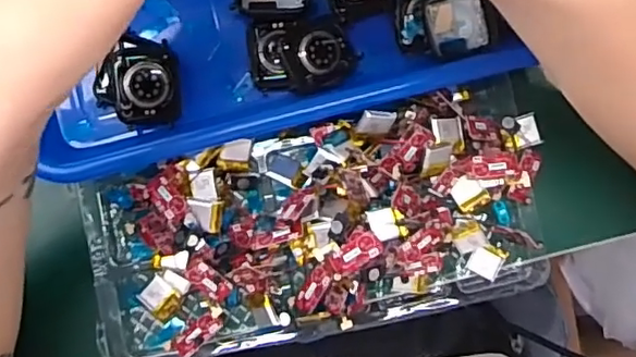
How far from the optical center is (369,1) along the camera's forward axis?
36.4cm

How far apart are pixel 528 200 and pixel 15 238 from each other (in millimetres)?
273

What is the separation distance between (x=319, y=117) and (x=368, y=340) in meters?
0.188

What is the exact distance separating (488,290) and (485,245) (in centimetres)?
2.7

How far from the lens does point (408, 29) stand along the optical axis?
0.361 metres

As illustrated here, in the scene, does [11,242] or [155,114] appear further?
[155,114]

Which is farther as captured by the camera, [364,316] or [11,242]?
[364,316]

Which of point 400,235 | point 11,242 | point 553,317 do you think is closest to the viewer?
point 11,242

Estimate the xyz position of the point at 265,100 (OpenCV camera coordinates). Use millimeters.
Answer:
(-31, -45, 365)

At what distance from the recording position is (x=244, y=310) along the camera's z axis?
1.229 feet

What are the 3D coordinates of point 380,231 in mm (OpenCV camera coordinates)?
(35, 29, 348)

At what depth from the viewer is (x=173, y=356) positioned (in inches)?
14.19

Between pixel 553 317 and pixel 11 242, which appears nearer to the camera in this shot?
pixel 11 242

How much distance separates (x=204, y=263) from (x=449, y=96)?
0.566 ft

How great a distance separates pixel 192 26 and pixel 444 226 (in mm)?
186

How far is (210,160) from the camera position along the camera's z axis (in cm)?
35.7

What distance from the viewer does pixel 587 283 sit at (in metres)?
0.807

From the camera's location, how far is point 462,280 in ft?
1.238

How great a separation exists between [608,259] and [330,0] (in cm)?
59.3

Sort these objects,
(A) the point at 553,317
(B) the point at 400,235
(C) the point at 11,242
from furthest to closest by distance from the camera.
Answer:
(A) the point at 553,317
(B) the point at 400,235
(C) the point at 11,242

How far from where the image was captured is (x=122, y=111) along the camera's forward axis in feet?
1.136

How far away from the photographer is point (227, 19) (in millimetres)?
362

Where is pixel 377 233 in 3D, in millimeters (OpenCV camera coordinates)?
(33, 30, 347)
